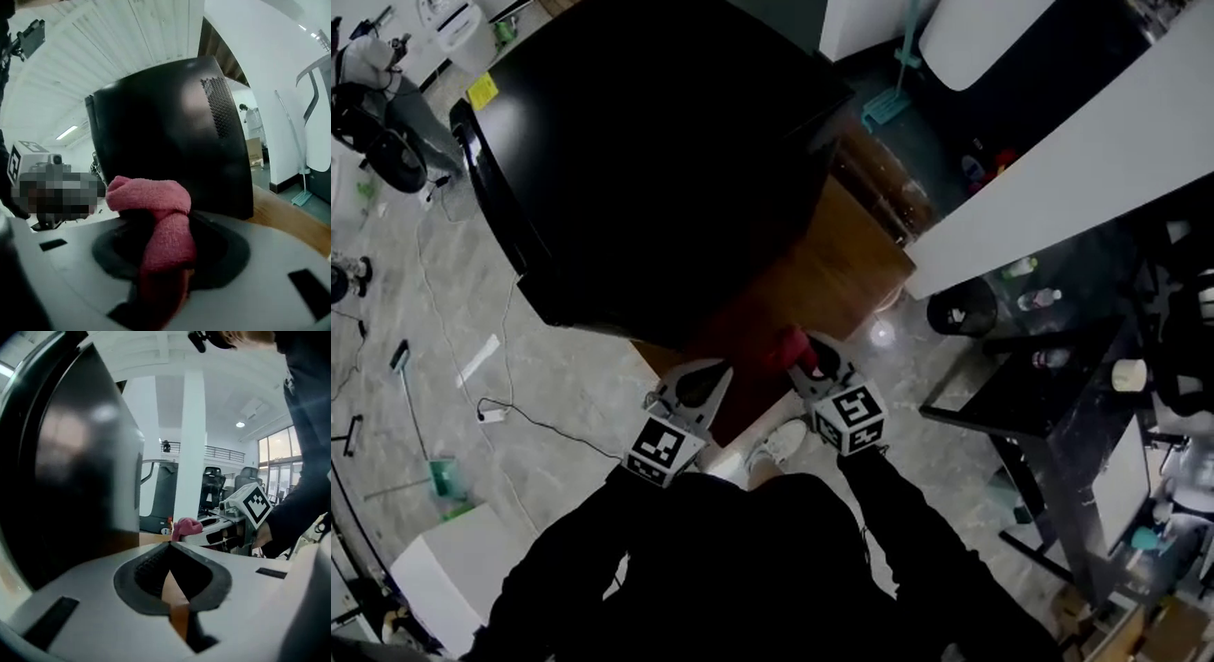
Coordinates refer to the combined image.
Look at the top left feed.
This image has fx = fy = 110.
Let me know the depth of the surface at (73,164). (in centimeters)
About 397 cm.
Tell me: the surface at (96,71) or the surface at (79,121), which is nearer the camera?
The surface at (96,71), by the look of it.
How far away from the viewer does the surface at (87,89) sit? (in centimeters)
178 cm, roughly.
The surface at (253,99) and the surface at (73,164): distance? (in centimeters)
Straight line: 769 cm.
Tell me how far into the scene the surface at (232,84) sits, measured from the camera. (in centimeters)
It's about 271 cm away.
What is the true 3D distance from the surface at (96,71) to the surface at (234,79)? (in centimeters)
They're about 305 cm apart.
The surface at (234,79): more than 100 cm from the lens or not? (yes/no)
Yes
